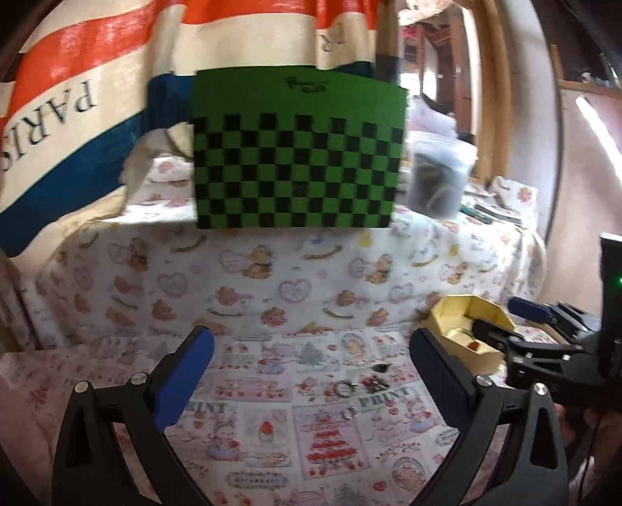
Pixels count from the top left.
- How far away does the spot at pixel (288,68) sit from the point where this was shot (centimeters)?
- It's about 13.3 centimeters away.
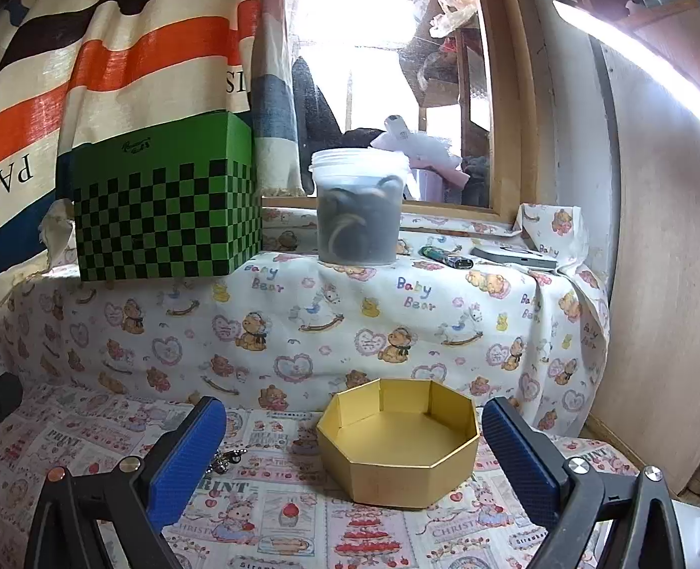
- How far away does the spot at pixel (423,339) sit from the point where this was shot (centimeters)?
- It's about 27.7 centimeters away.
